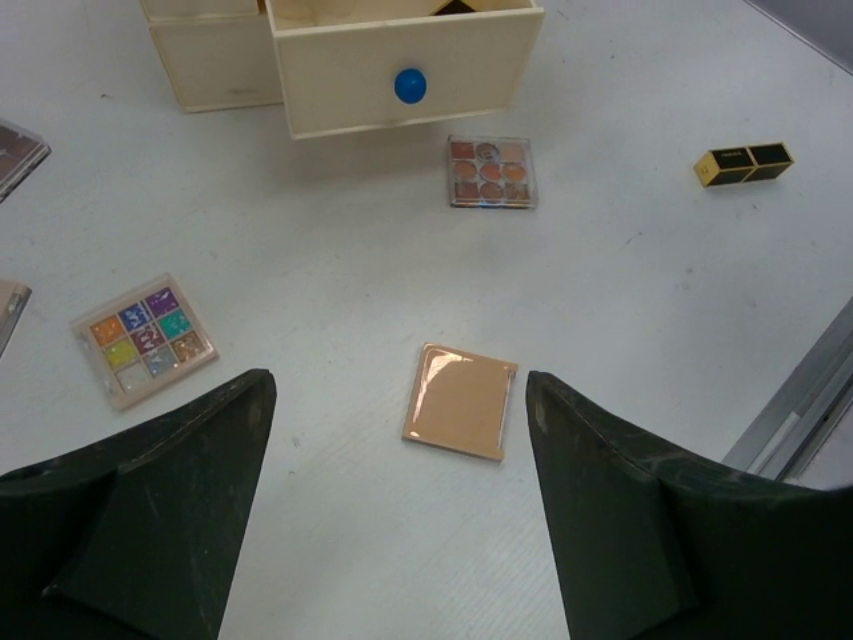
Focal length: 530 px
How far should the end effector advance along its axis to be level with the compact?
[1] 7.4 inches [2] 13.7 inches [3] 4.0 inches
3
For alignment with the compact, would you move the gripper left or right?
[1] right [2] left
1
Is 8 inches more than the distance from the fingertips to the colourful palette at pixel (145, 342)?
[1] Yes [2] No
2
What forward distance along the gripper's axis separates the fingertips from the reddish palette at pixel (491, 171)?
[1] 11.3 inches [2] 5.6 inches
1
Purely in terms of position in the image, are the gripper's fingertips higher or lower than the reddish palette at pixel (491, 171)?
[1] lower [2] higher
1
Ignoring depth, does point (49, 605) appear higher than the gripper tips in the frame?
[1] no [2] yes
1
